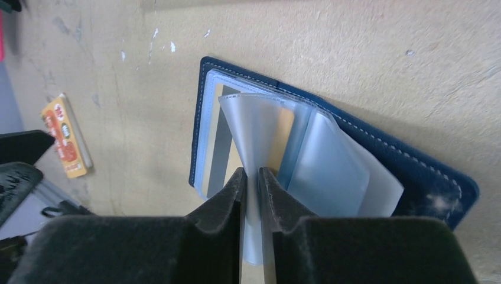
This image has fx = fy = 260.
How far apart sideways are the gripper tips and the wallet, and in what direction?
Roughly 0.048 meters to the right.

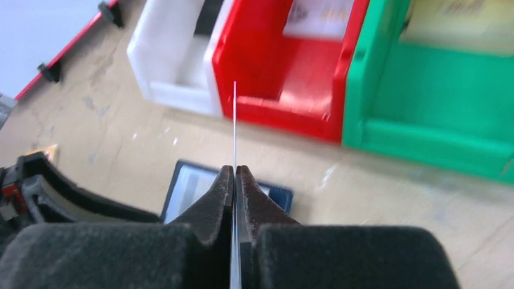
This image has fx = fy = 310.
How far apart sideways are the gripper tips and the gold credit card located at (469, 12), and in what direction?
Roughly 0.193 meters to the right.

